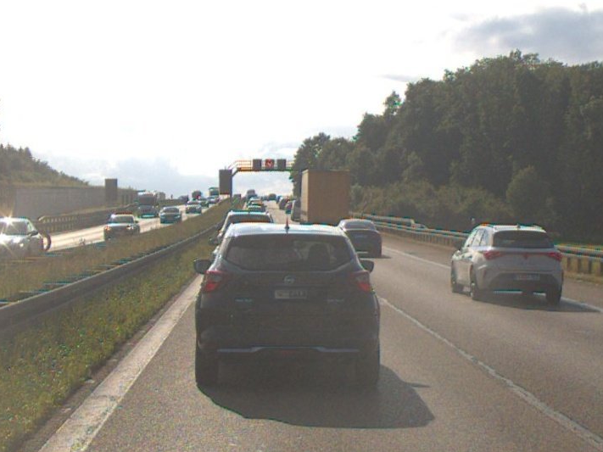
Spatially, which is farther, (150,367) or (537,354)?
(537,354)

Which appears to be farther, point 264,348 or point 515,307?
point 515,307

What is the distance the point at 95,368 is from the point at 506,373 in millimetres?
4204

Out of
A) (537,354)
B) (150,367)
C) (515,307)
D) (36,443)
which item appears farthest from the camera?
(515,307)

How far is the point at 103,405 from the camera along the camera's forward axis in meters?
11.4

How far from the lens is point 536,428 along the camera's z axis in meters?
10.3

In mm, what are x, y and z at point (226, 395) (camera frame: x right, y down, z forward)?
(-677, 1453, 12290)

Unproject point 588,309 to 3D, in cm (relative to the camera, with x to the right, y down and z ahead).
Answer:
(519, 144, 2482)

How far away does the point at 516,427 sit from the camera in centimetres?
1035

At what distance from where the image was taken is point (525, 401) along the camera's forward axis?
11.8 meters

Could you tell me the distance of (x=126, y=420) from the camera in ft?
34.9

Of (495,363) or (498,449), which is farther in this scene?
(495,363)

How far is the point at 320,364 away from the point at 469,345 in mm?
4709

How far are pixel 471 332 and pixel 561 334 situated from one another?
1.23m

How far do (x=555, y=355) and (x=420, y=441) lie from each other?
6.79m

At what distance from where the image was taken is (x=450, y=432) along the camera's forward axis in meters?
9.98

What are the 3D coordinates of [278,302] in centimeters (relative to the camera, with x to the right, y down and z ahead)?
(-20, 66, 1236)

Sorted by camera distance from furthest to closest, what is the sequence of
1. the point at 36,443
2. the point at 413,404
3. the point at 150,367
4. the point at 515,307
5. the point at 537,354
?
the point at 515,307
the point at 537,354
the point at 150,367
the point at 413,404
the point at 36,443

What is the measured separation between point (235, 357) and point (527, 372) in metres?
3.49

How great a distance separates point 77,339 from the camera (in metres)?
13.3

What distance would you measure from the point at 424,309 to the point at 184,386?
11468 millimetres

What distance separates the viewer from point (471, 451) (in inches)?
366

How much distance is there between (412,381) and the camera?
1332cm
